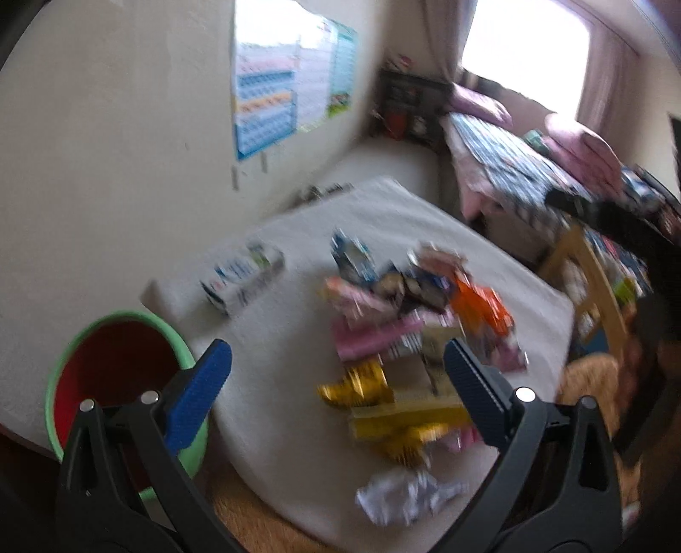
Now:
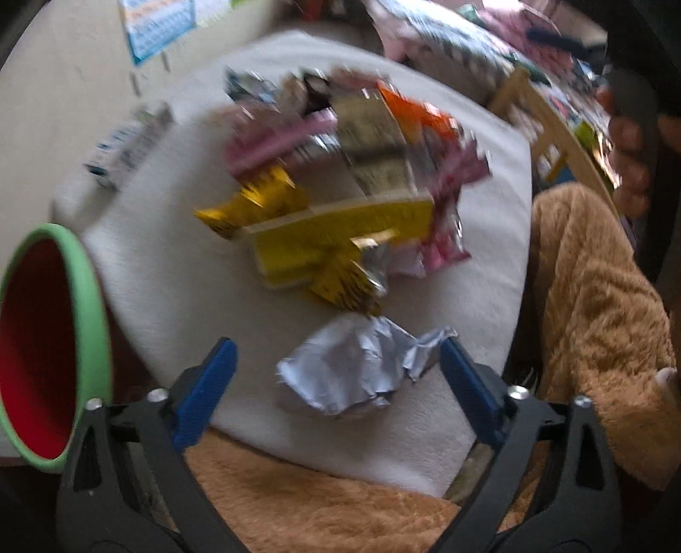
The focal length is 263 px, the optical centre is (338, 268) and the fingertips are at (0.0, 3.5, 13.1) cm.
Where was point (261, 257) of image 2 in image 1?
[355, 428]
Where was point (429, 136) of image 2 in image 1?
[488, 333]
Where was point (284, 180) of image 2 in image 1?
[380, 378]
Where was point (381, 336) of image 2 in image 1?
[422, 489]
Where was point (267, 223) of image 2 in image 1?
[365, 410]
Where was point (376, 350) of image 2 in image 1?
[416, 496]
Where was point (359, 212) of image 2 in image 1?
[427, 411]
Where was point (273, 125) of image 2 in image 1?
[375, 321]
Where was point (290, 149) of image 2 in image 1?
[387, 347]
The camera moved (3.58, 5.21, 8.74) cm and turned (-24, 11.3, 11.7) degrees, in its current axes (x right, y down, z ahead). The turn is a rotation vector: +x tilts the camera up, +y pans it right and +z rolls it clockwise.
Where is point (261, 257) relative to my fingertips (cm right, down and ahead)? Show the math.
Match in image 1: (355, 428)
Lens distortion: too large to triangulate
Depth by eye ≈ 15.5 cm
Right of the camera ≈ -4.7 cm
Down from the camera ≈ -0.6 cm
Offset = (right, down, depth) - fingertips = (-4.7, -0.6, 15.5) - (0.0, 3.5, 13.1) = (-4.7, -4.1, 2.4) cm
Between the fingers? no
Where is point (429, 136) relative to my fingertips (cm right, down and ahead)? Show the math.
Match in image 1: (488, 333)
Lens distortion: too large to triangulate
Depth by eye ≈ 22.6 cm
Right of the camera ≈ 9.0 cm
Down from the camera ≈ -13.1 cm
Offset = (right, down, depth) - fingertips = (9.0, -13.1, 22.6) - (0.0, 3.5, 13.1) = (9.0, -16.6, 9.5) cm
Between the fingers? no
